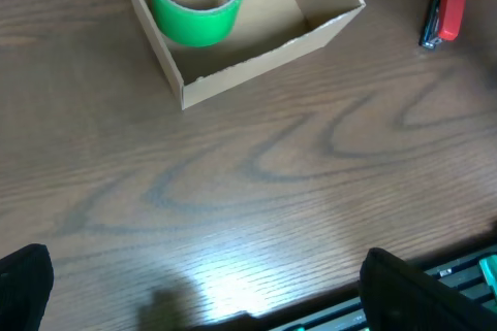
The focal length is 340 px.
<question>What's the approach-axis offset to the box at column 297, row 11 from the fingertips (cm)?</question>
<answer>37.3</answer>
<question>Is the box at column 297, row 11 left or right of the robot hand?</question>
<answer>right</answer>
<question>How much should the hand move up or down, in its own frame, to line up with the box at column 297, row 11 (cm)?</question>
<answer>up by 4.0</answer>
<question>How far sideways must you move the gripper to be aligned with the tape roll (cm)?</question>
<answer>left by 0.6</answer>
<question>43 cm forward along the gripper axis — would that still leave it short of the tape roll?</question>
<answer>nope</answer>
